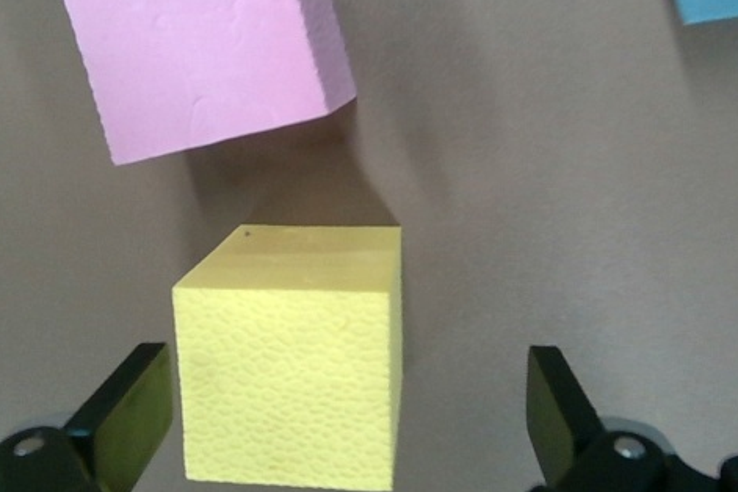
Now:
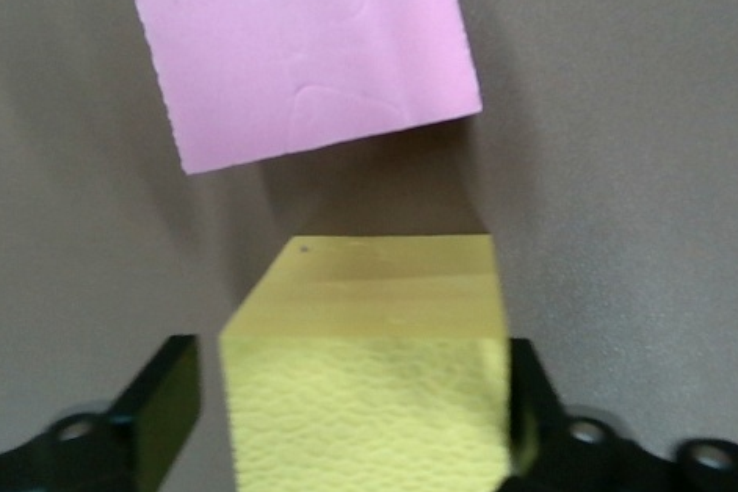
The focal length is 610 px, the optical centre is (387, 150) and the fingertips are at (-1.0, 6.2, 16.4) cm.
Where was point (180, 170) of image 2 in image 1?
[111, 162]
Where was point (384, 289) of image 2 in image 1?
[304, 260]
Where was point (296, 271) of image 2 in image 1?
[238, 248]
